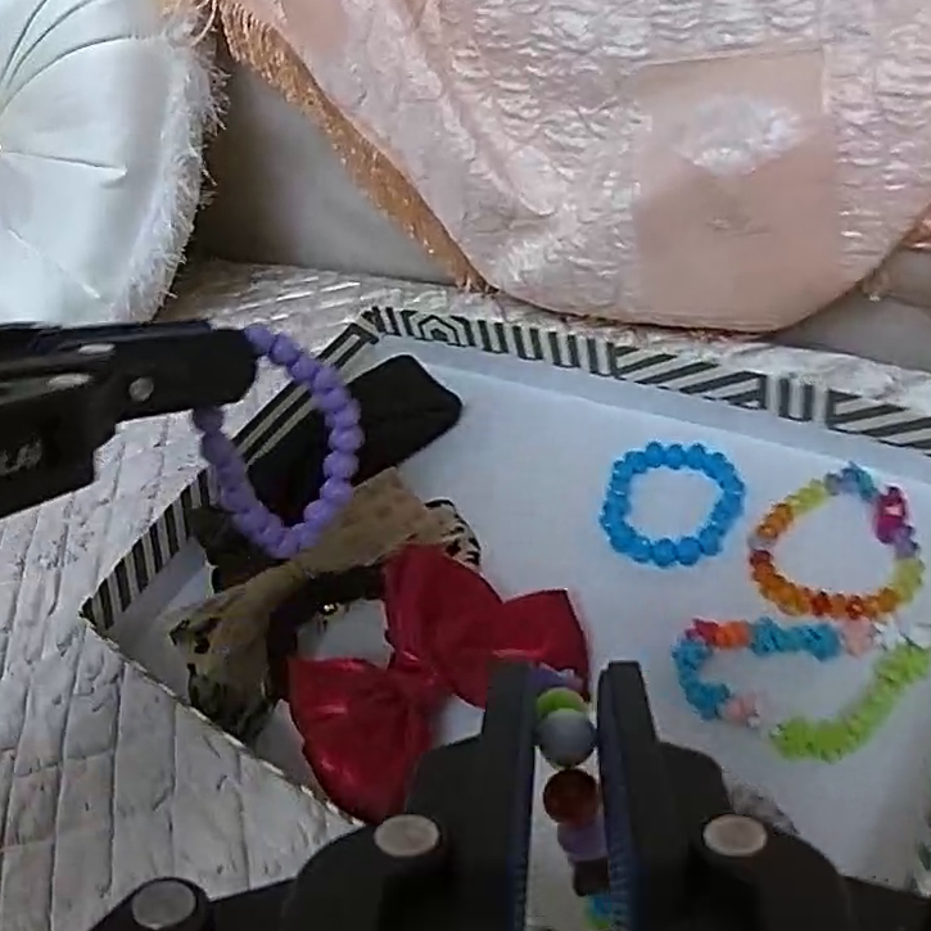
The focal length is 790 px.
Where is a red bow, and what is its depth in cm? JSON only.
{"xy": [364, 717], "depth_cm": 24.9}
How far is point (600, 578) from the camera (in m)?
0.305
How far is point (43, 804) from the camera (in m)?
0.269
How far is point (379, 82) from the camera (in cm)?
37.9
